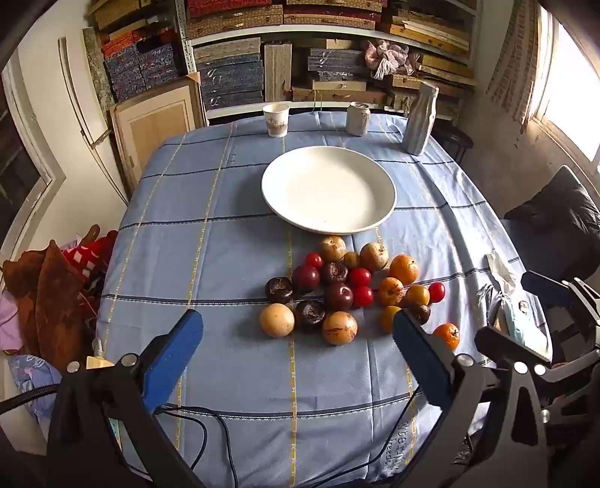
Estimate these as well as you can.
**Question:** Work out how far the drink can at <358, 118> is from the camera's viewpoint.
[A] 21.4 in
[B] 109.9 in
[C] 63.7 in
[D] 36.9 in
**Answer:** [A] 21.4 in

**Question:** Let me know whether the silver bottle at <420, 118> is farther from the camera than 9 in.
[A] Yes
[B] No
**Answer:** [A] Yes

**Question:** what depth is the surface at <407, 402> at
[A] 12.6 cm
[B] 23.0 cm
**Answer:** [B] 23.0 cm

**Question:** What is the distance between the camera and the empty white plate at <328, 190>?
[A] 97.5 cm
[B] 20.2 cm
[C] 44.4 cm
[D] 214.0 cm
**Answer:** [C] 44.4 cm

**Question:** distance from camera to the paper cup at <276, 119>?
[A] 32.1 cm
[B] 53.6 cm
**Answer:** [B] 53.6 cm

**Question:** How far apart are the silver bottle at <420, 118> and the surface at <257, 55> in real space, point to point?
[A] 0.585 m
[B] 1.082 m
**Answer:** [B] 1.082 m

